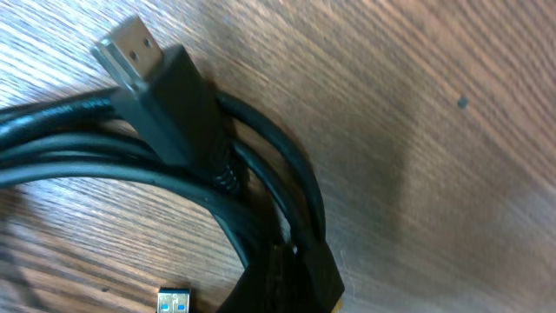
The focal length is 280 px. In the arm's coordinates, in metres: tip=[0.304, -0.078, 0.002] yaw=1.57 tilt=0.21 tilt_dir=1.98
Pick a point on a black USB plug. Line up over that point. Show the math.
Black USB plug: at (175, 116)
Spot straight below the gripper: (269, 235)
Offset right in the image ~ -0.024 m
Offset up in the image ~ 0.052 m
Image right, in the arm's axes = (cos(yaw), sin(yaw)) = (cos(1.57), sin(1.57)) = (0.001, 1.000)
Image up, in the arm's axes = (-sin(yaw), cos(yaw)) = (-1.000, 0.001)
Move = offset right * image right + offset up * image up = -0.024 * (0.001, 1.000) + 0.052 * (-1.000, 0.001) = (-0.052, -0.024) m
New position = tip + move = (0.304, -0.078) + (-0.052, -0.024) = (0.252, -0.102) m
Length of the move = sqrt((-0.052)**2 + (-0.024)**2) = 0.057 m
Lined up already (within 0.02 m)? 0.057 >= 0.02, so no
